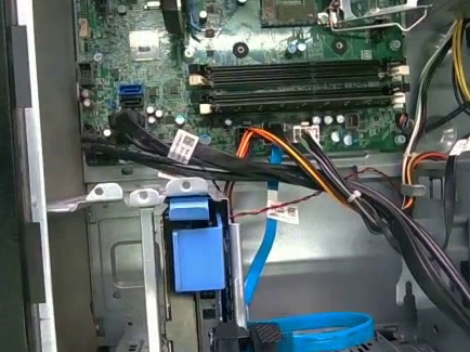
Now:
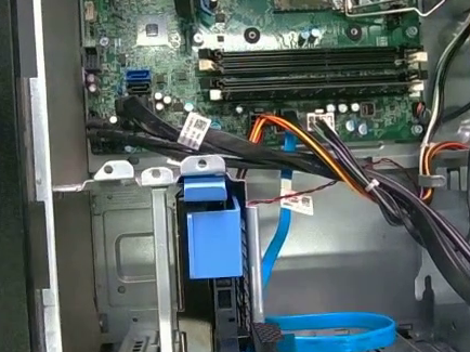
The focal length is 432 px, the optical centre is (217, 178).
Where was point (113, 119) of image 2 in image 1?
[107, 132]
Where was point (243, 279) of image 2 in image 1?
[225, 292]
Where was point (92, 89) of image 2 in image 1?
[87, 103]
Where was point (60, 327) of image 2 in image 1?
[55, 338]
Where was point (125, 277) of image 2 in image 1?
[120, 283]
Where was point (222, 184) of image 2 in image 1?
[205, 204]
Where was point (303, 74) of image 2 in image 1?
[290, 87]
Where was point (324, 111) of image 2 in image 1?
[309, 123]
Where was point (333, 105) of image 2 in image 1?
[318, 117]
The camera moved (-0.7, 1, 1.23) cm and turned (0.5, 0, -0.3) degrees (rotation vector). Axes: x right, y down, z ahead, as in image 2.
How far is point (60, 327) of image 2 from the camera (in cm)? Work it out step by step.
Same point in image 1: (55, 338)
Lens distortion: small
With the camera's turn undone = (55, 338) rotated by (-0.5, 0, 0.3) degrees = (54, 341)
Disparity in y = 341 - 327 = 14 px
Pixels from centre = 341 - 178 = 163 px
Depth = (focal length × move down - pixels from centre × move ahead) / disparity = (432 × 1 - 163 × 1.23) / 14 = (432 - 200.49) / 14 = 231.51 / 14 = 16.5 cm
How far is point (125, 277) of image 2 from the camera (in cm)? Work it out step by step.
Same point in image 1: (120, 283)
Lens distortion: small
With the camera's turn undone = (120, 283) rotated by (-0.5, 0, 0.3) degrees = (119, 286)
Disparity in y = 286 - 277 = 9 px, too small to triangulate
Depth ≈ 31.8 cm
